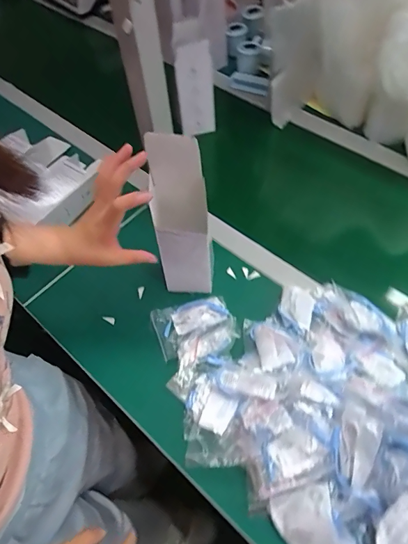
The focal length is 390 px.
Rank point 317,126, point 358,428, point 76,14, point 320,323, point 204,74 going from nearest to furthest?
point 358,428 < point 320,323 < point 204,74 < point 317,126 < point 76,14

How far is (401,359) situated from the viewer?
0.540 m

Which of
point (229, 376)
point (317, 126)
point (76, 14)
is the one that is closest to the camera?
point (229, 376)

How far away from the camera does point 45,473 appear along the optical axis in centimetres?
42.9

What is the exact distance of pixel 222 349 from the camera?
0.555m

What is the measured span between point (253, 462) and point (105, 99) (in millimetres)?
1172

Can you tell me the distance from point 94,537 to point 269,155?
71.7 centimetres

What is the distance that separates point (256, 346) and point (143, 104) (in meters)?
0.382

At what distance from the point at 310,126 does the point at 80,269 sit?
0.559m

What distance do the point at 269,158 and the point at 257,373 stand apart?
0.495 metres

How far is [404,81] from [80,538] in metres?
0.760

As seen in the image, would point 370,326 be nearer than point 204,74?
Yes

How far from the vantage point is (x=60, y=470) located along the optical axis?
0.461 meters

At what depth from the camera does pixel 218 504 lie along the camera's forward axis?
469mm

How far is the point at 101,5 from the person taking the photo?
108.2 centimetres

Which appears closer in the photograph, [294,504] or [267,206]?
[294,504]

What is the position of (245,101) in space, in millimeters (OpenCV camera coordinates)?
(94, -386, 881)

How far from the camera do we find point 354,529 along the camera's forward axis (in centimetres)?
44.2

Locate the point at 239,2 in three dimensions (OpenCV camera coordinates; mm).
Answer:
(93, -713, 1029)

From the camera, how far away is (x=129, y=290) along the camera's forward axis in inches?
24.88

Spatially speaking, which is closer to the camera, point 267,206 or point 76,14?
point 267,206

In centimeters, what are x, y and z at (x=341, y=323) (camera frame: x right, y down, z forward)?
(19.9, 7.4, 56.3)

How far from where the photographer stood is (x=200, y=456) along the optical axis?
459 millimetres
